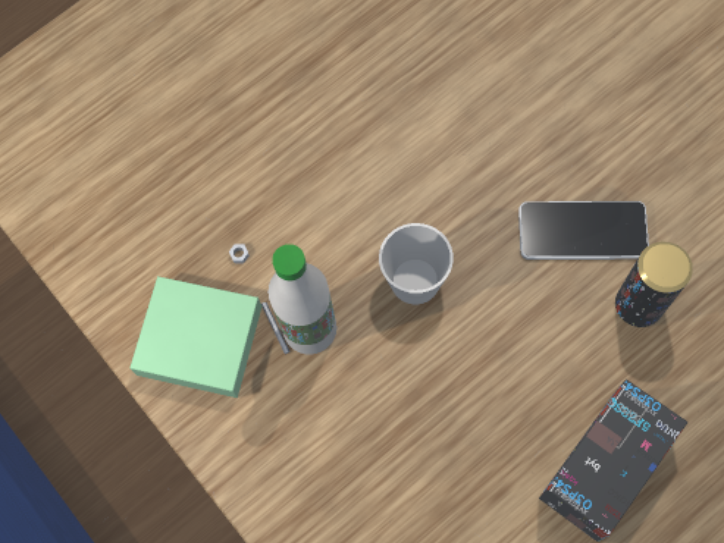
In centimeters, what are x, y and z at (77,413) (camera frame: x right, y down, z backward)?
(-49.5, 24.6, -188.1)

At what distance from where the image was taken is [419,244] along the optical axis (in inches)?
47.14

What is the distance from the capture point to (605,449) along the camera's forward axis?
1.083m

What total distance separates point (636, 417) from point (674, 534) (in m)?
0.138

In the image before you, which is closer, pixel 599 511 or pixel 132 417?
pixel 599 511

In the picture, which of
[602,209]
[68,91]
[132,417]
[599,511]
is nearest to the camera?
[599,511]

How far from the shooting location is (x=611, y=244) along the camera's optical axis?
4.007ft

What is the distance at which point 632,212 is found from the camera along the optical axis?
4.044 ft

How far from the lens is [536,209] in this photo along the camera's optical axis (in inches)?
48.76

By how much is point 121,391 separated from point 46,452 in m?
0.164

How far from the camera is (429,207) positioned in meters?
1.253

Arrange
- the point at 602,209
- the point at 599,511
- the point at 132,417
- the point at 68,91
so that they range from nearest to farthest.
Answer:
the point at 599,511 < the point at 602,209 < the point at 68,91 < the point at 132,417

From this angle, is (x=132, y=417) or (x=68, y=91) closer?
(x=68, y=91)

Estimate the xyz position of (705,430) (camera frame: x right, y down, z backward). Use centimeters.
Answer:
(36.2, 16.8, -115.9)

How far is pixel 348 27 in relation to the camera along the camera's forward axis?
1.333 m

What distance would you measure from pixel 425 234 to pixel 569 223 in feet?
0.573

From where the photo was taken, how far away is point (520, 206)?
1.241 m

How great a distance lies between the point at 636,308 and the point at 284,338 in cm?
38.0

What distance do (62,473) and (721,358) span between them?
114.6 cm

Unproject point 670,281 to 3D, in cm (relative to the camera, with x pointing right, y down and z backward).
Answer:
(30.1, 0.9, -107.4)

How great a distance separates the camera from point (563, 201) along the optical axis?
4.071 feet

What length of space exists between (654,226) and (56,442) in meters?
1.118
